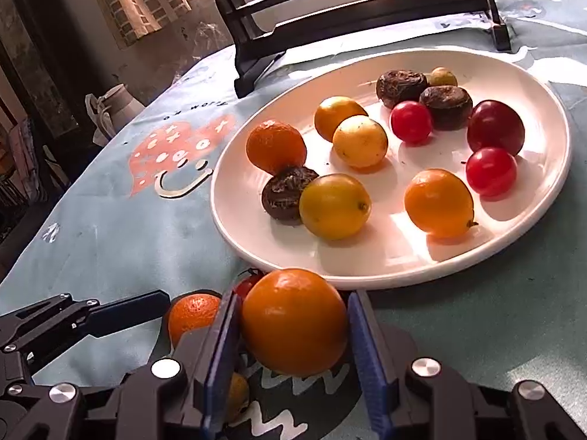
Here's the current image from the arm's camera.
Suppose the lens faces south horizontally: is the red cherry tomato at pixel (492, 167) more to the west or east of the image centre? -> west
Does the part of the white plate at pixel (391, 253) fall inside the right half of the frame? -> yes
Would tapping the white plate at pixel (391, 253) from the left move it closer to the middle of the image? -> no
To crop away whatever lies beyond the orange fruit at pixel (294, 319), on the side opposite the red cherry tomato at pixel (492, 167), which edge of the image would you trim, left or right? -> left
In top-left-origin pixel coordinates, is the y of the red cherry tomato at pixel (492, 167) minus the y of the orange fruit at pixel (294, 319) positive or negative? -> negative
